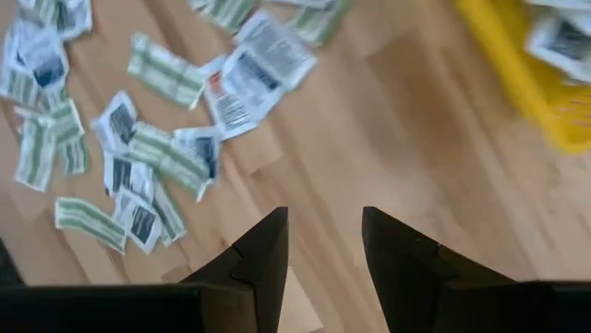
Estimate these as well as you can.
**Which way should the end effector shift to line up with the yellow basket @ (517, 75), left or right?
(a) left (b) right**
(b)

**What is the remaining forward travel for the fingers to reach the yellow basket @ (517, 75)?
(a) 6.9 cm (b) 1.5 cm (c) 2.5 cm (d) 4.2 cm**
(a)

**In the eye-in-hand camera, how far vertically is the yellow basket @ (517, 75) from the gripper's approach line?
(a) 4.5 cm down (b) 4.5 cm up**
(b)

